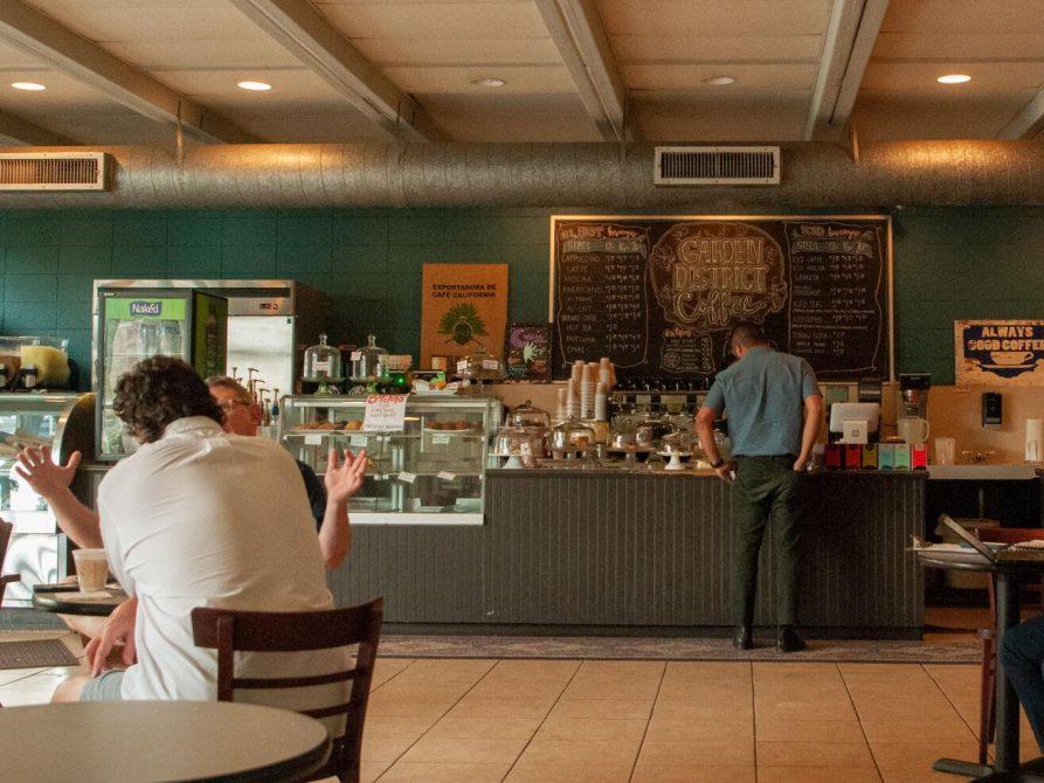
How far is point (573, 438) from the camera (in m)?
7.465
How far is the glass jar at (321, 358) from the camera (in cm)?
852.3
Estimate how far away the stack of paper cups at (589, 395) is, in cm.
828.9
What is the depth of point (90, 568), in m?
3.750
